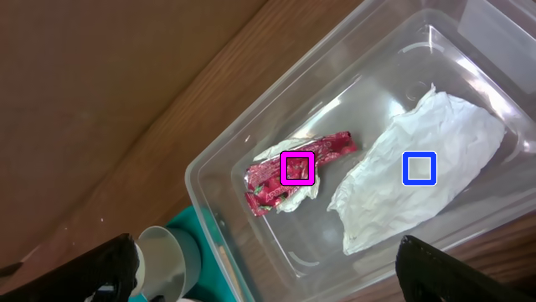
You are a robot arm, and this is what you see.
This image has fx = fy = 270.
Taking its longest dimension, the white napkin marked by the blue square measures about 7.1 inches.
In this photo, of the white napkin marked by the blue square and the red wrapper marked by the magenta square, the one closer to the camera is the white napkin.
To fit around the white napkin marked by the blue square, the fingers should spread 3.6 inches.
